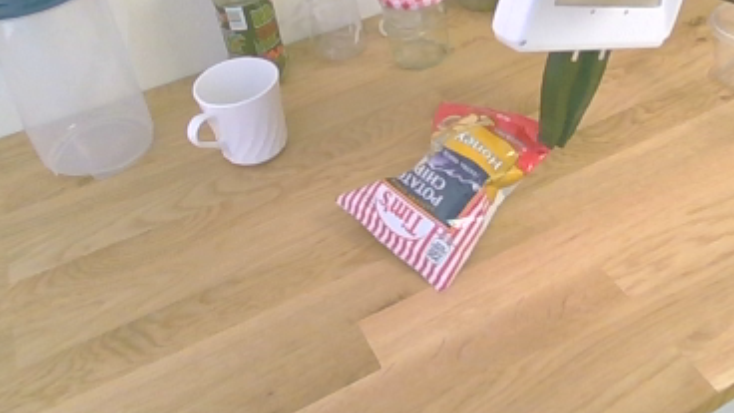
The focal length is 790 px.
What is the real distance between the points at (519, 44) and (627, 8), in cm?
11.9
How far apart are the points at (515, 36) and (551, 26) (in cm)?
3.5
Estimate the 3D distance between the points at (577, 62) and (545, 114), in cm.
5.7
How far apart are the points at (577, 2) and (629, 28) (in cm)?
7.6
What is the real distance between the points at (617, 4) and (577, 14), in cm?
4.7
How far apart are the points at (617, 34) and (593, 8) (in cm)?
4.6
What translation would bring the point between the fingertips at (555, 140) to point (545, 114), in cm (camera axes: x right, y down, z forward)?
-1.1, -2.4, -2.0
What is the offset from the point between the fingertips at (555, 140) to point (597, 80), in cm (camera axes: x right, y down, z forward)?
3.5, -5.4, -1.8
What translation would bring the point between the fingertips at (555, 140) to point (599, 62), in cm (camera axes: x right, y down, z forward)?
3.6, -7.0, -2.7
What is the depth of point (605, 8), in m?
0.654
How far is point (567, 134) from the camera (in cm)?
71.6
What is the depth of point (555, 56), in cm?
66.7
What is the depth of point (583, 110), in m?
0.706
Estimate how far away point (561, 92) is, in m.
0.676
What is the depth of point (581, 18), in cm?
64.1
